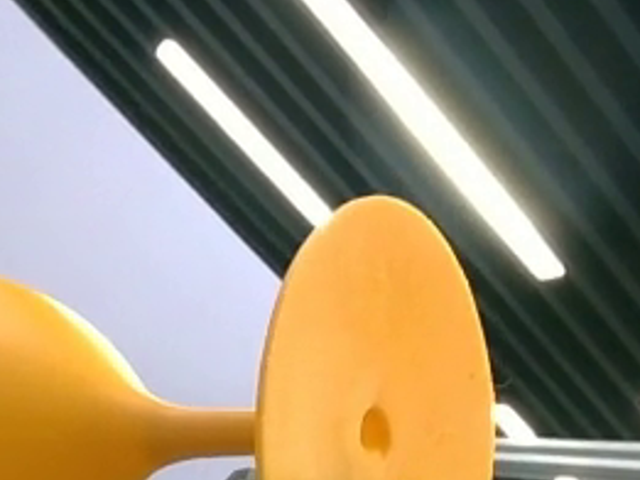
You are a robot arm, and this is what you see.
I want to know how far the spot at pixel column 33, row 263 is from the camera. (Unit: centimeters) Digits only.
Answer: 86.6
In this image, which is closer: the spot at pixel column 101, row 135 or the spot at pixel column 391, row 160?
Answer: spot at pixel column 101, row 135
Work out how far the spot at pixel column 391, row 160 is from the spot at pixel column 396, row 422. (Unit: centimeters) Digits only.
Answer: 270.6
